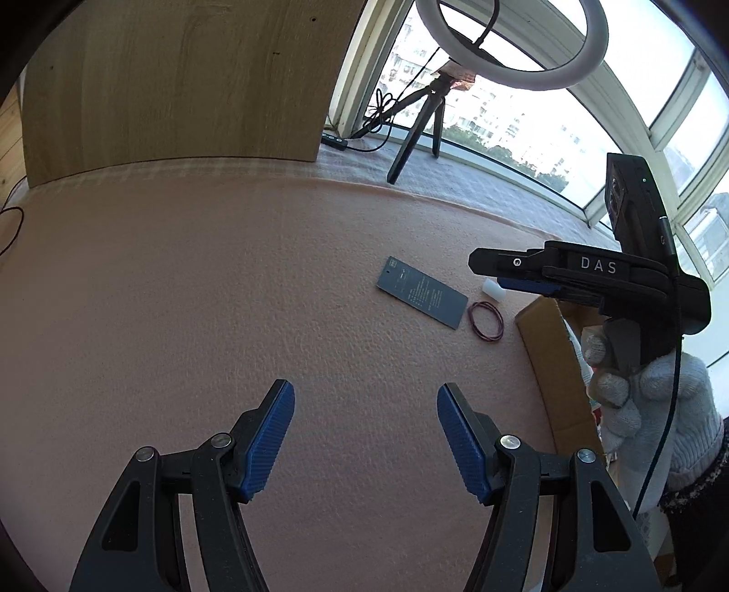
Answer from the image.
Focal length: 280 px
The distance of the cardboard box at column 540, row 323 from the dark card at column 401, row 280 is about 0.17 m.
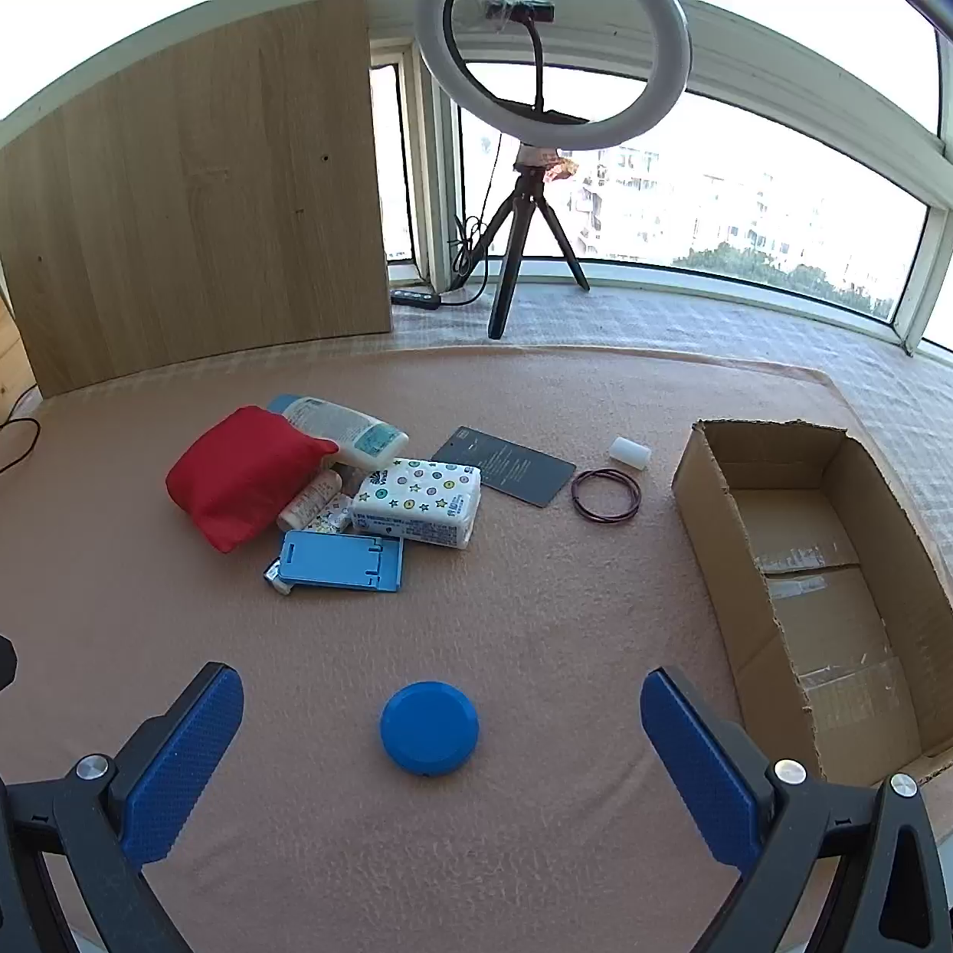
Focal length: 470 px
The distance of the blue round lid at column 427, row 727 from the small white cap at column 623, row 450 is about 0.24 m.
